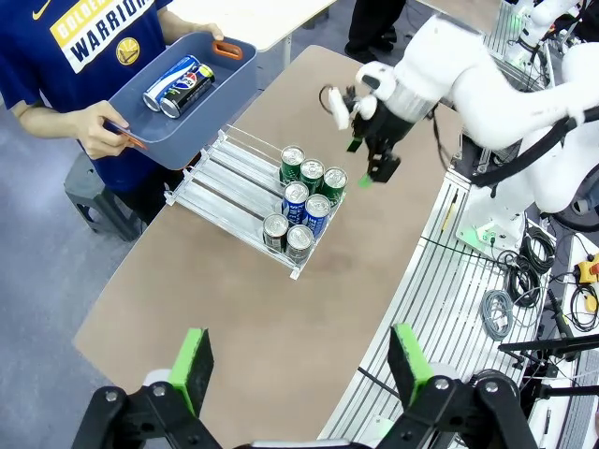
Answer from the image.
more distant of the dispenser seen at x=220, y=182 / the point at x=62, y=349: the point at x=62, y=349
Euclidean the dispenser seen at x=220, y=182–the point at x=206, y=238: 15.1 cm
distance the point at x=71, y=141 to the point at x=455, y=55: 236.8 cm
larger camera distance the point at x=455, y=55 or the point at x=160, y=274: the point at x=160, y=274
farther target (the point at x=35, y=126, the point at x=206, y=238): the point at x=206, y=238
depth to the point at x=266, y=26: 112.3 cm
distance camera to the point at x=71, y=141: 189.5 cm
